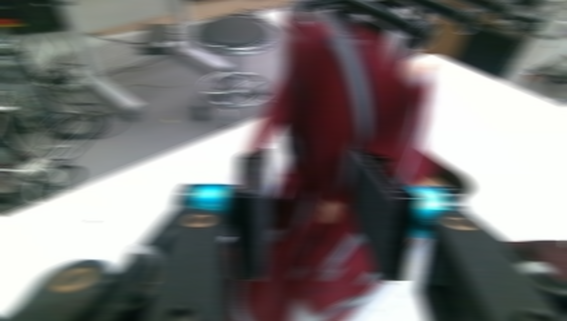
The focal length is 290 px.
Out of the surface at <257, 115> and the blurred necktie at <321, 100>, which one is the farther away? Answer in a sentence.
Between the surface at <257, 115> and the blurred necktie at <321, 100>, the one lying at greater depth is the surface at <257, 115>.
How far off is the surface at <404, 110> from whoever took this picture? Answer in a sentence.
The surface at <404, 110> is at a depth of 4.8 in.
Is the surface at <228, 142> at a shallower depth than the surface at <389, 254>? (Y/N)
N.
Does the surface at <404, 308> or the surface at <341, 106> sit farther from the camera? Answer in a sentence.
Comparing how far the surface at <404, 308> and the surface at <341, 106> are from the camera, the farther is the surface at <404, 308>.
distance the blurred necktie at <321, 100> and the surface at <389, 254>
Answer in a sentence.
The 3D distance between the blurred necktie at <321, 100> and the surface at <389, 254> comes to 2.2 in.
